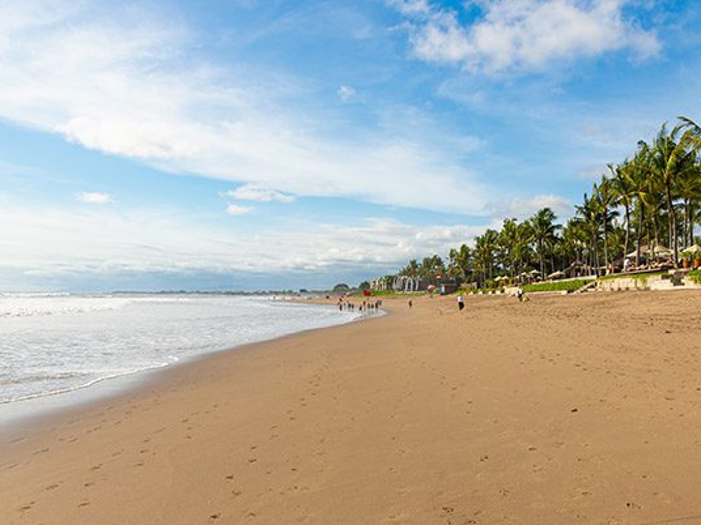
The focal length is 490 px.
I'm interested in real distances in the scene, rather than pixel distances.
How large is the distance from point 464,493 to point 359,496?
1112 millimetres

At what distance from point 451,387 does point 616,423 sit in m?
3.92

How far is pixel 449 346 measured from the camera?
58.0ft

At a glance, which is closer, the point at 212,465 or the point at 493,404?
the point at 212,465

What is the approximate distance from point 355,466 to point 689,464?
3.82 m

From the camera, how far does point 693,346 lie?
40.4 feet

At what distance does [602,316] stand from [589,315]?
1.64 metres

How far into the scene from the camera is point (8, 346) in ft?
75.2

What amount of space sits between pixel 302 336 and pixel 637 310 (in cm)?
1842

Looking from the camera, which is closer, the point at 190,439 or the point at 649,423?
the point at 649,423

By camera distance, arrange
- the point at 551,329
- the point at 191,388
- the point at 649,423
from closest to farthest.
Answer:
1. the point at 649,423
2. the point at 191,388
3. the point at 551,329

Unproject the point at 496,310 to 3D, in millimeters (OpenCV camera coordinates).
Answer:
(12588, 4147, 40436)

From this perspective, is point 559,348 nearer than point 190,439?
No

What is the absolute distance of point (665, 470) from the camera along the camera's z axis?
4843 millimetres

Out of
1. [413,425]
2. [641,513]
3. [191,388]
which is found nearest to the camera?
[641,513]

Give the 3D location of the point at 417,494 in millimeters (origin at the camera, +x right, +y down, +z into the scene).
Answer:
(721, 2446, 4992)

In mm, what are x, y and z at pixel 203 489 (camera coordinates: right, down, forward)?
(-1682, 2647, 5765)

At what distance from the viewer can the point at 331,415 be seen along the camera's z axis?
344 inches

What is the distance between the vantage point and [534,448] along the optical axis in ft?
19.5

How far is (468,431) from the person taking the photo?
22.7ft

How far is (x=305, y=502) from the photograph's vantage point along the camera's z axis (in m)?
5.08

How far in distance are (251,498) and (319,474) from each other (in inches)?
33.9

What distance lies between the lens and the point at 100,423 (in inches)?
375
